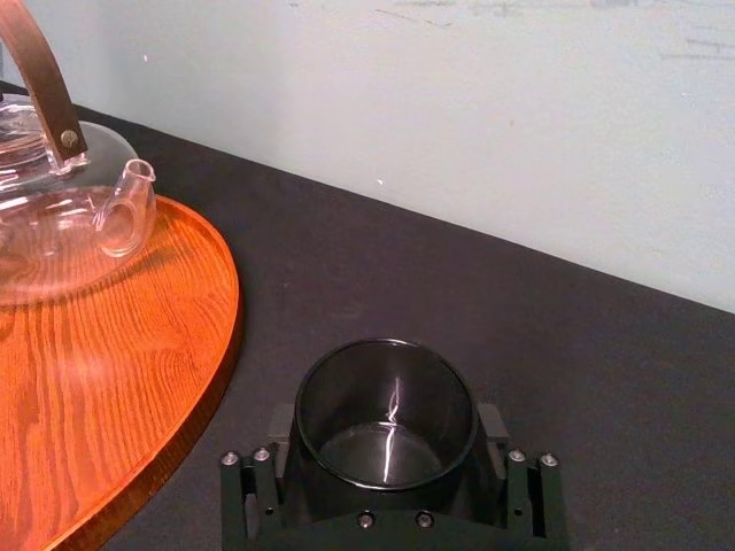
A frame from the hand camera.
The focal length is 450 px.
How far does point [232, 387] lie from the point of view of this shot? About 9.7 inches.
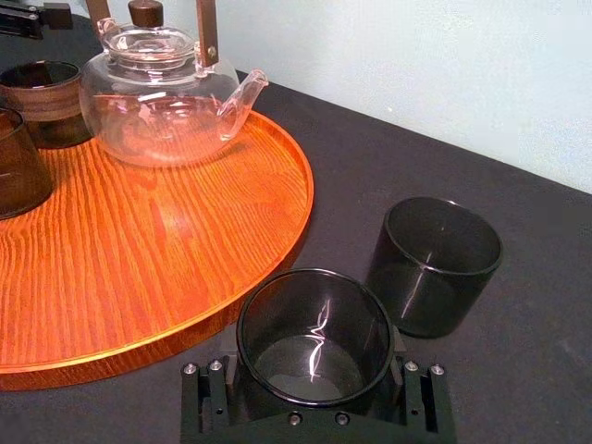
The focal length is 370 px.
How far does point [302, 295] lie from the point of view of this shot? About 7.4 inches.
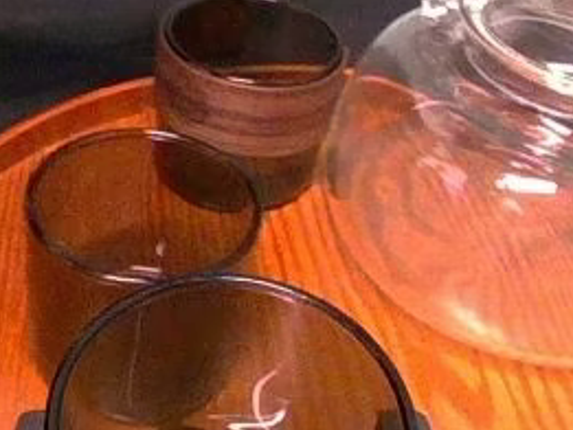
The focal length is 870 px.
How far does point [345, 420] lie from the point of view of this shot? About 7.4 inches.
